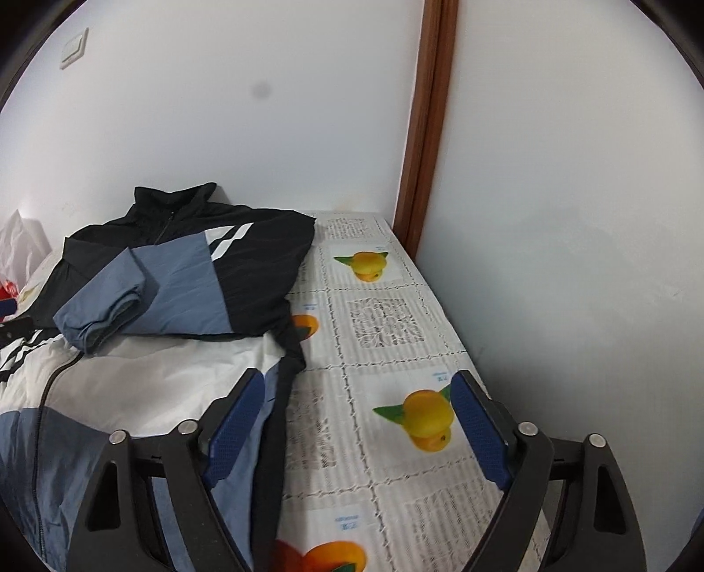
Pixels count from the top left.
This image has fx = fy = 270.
At what distance from the camera does the fruit-printed cloth @ (387, 335) appear?

11.9 inches.

At what distance from the camera does the surface at (395, 280) appear?

15.2 inches.

At what distance from the camera does the surface at (449, 248) appear?

18.2 inches.

At what distance from the camera does the surface at (198, 365) appear?

8.9 inches.

At what distance from the camera does the surface at (548, 137) appear?

8.3 inches.

At what distance from the camera does the surface at (454, 364) appear?

11.0 inches.

Which is more close to camera, the surface at (191, 350) or the surface at (353, 500)?

The surface at (353, 500).

